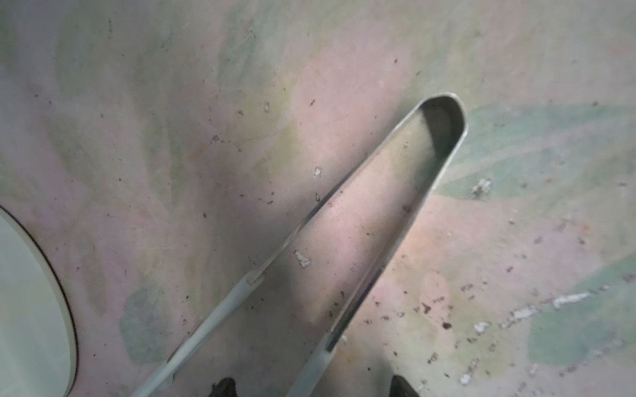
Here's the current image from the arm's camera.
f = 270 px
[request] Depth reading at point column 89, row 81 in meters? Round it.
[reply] 0.12 m.
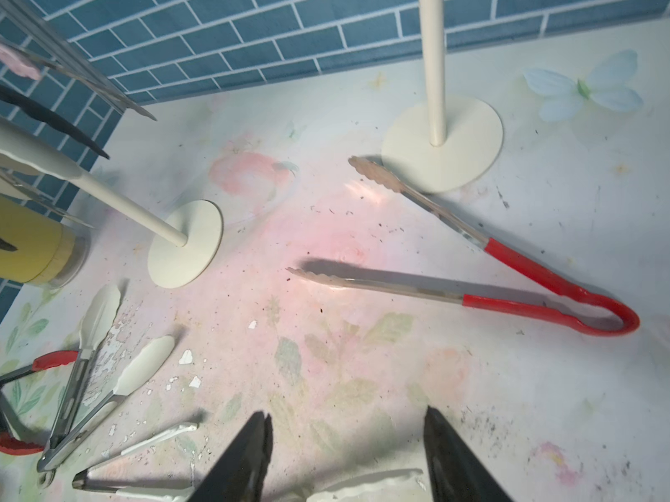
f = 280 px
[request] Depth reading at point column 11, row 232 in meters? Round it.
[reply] 0.44 m.
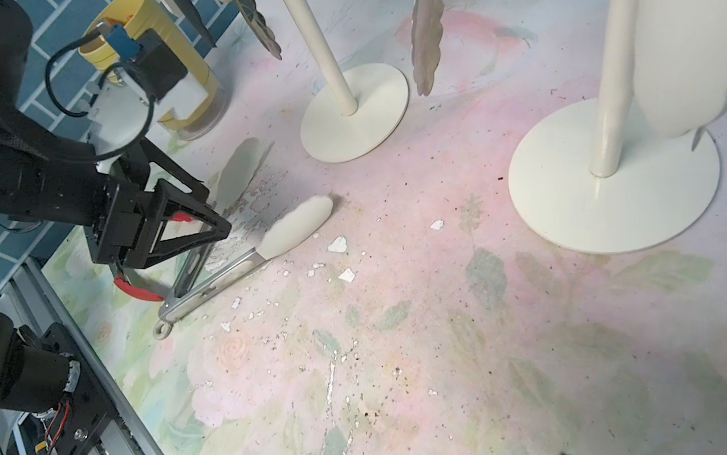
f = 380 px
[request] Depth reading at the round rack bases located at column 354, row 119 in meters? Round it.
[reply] 0.47 m.
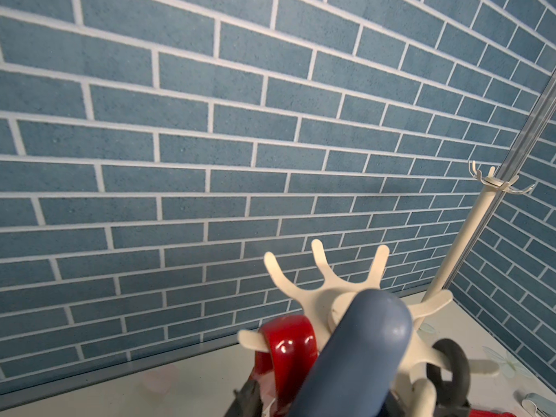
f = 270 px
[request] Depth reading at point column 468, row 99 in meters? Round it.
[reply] 0.52 m.
